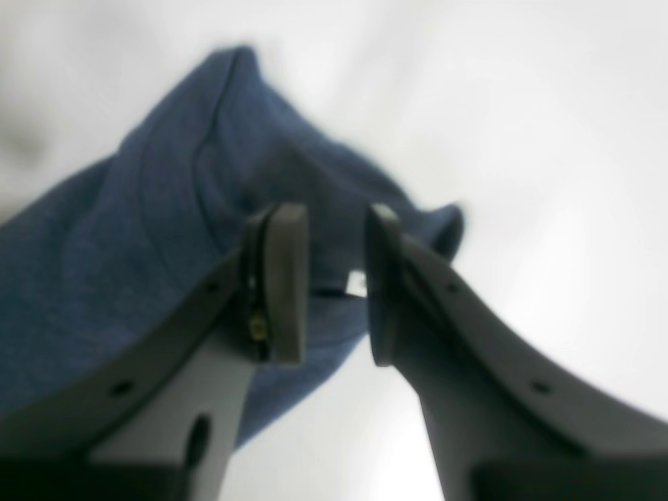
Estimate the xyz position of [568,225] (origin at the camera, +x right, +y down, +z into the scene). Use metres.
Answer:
(0.139, -0.015, 0.225)

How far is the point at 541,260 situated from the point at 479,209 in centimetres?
4.8

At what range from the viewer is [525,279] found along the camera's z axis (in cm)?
22.1

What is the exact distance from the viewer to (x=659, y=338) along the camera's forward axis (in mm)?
226

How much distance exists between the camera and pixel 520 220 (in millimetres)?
221

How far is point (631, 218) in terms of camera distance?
0.748 feet

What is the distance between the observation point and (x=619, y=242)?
22.7 centimetres

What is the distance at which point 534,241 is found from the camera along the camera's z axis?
0.728 feet

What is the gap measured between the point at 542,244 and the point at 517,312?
0.042m

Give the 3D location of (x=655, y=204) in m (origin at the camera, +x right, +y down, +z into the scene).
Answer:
(0.195, -0.028, 0.230)

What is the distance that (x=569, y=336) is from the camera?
22.2 cm

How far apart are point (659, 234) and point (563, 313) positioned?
78mm

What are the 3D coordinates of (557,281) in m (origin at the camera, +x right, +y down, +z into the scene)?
(0.131, 0.018, 0.223)

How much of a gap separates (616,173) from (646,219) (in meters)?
0.033

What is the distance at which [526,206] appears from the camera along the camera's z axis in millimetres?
222

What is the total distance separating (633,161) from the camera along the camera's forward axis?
0.231 m
